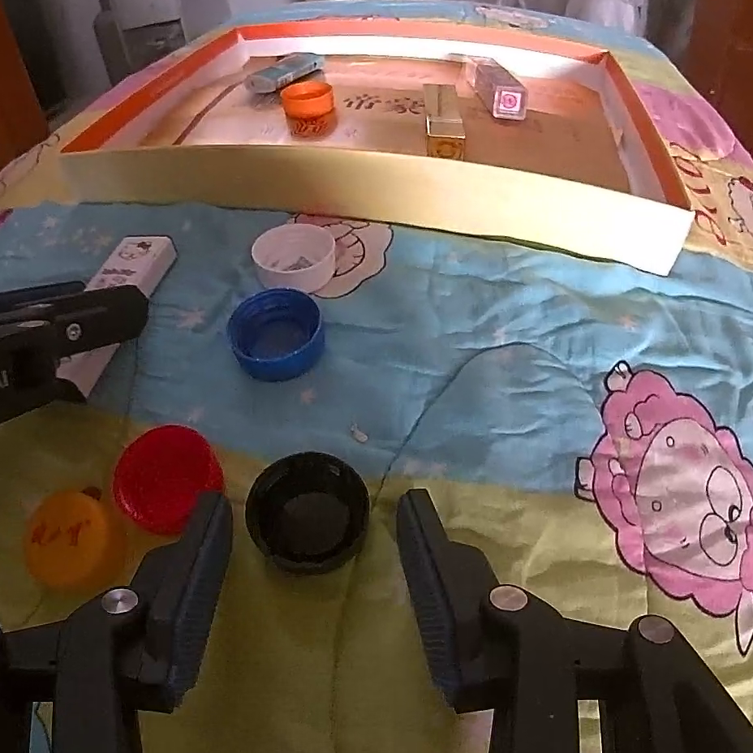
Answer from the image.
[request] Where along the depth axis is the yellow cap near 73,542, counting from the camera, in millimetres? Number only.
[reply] 119
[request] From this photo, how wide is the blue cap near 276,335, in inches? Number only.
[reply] 1.2
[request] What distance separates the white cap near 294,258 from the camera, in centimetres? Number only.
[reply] 18.1
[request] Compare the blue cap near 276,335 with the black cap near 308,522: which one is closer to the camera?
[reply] black cap
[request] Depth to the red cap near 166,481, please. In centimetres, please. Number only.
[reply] 13.1
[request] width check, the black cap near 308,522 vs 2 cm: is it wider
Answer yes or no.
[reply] Yes.
